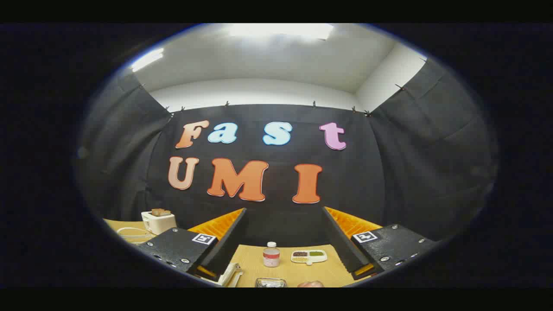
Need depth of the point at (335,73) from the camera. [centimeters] approx. 123.1 cm
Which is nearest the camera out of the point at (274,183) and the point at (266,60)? the point at (274,183)
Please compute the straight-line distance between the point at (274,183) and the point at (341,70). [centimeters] approx. 154.1 cm
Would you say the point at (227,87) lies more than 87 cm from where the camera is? yep
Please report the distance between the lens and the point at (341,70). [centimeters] approx. 115.9 cm
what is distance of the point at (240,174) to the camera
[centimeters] approx. 73.3 cm
